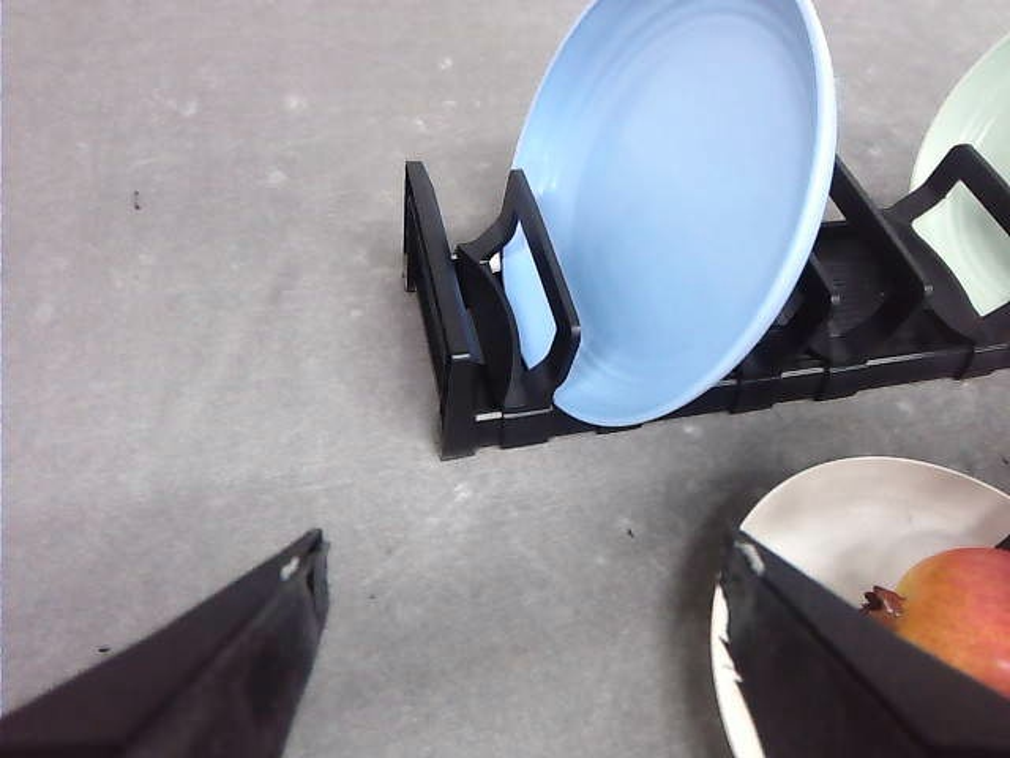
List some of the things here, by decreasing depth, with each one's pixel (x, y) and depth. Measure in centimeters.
- light green plate: [976, 112], 43.5 cm
- black dish rack: [873, 303], 41.8 cm
- white plate: [852, 526], 34.8 cm
- light blue plate: [676, 157], 31.5 cm
- red pomegranate: [953, 605], 25.7 cm

